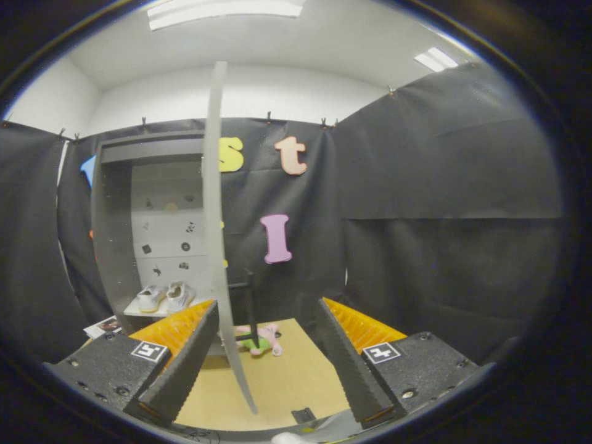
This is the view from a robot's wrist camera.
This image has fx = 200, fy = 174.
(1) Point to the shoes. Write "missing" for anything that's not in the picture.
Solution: <178, 298>
